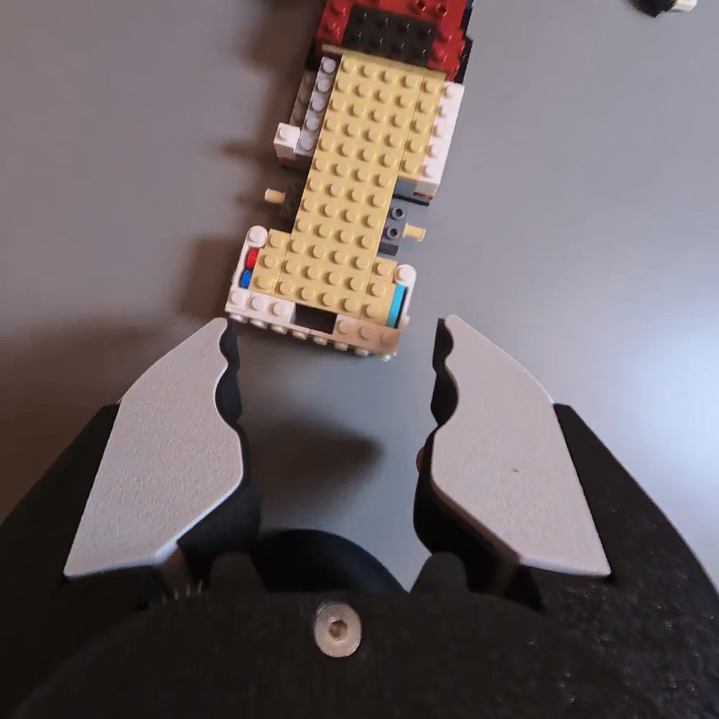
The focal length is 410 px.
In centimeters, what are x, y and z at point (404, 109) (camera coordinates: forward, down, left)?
(14.9, -9.4, -1.6)

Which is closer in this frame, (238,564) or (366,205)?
(238,564)

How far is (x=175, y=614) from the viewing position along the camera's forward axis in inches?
2.00

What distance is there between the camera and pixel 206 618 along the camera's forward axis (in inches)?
1.99

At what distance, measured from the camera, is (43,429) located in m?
0.16

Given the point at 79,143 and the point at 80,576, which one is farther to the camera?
the point at 79,143

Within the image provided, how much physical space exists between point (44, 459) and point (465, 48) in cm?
23.8

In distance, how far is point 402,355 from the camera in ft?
0.55

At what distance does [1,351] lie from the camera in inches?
6.22

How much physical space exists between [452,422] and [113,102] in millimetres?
193

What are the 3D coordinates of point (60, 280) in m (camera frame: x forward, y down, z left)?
(0.161, -0.033, 0.125)

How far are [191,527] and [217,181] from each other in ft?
0.48

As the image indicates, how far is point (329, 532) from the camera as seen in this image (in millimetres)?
162

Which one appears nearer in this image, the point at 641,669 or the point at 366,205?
the point at 641,669

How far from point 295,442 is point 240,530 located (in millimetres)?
90

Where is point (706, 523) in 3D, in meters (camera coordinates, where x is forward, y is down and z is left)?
(0.170, 0.064, -0.136)

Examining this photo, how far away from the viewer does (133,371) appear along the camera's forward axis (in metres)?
0.16

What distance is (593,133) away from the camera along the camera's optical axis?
17.4cm

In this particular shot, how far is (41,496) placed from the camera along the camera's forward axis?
68mm

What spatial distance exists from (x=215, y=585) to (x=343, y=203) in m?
0.13

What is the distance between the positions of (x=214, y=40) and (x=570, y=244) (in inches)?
6.92
